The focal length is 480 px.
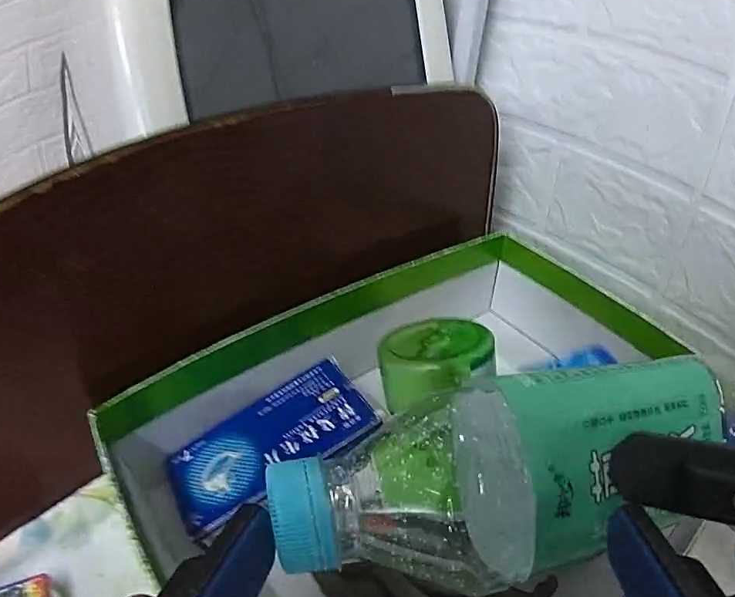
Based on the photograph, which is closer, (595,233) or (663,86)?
(663,86)

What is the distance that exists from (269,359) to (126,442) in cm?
8.8

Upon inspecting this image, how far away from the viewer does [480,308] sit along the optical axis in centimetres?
34.4

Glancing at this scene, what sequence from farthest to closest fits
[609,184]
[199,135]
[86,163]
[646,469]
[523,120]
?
1. [523,120]
2. [609,184]
3. [199,135]
4. [86,163]
5. [646,469]

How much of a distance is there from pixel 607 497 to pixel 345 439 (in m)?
0.136

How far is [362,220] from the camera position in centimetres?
26.5

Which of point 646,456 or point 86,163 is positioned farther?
point 86,163

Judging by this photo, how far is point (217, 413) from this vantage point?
0.237 metres

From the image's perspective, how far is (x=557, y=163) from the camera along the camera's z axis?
300 millimetres

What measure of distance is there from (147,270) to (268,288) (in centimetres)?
6.8

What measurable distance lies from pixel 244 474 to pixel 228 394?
0.046 meters

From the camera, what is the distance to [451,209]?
307mm

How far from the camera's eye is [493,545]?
0.097 meters

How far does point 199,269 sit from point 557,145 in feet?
0.784

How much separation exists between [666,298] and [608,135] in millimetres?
114

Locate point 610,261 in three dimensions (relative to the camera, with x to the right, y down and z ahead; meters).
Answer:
(0.163, -0.030, 0.292)

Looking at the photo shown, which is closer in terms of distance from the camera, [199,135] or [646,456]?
[646,456]

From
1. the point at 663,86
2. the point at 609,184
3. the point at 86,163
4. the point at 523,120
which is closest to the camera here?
the point at 86,163

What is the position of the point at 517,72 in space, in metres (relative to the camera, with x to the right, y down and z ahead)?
(0.097, -0.165, 0.298)

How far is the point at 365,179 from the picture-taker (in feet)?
0.833

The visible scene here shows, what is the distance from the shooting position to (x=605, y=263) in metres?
0.296

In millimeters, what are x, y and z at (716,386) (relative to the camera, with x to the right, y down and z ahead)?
(110, 24, 118)

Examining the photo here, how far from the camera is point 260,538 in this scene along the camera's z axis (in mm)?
97
